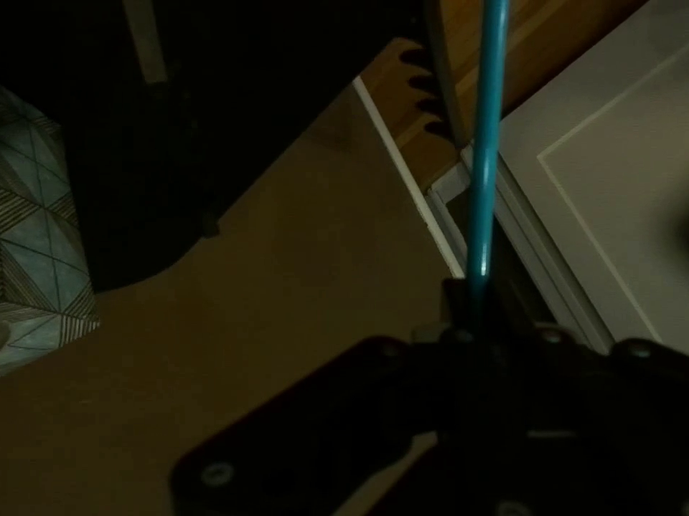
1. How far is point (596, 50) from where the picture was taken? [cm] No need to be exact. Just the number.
159
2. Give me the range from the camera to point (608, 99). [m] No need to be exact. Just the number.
1.57
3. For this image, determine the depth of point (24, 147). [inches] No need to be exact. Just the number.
11
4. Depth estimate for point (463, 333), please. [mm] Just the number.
126
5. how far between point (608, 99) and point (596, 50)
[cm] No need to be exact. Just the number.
16
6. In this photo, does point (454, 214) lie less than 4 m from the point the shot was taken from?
yes
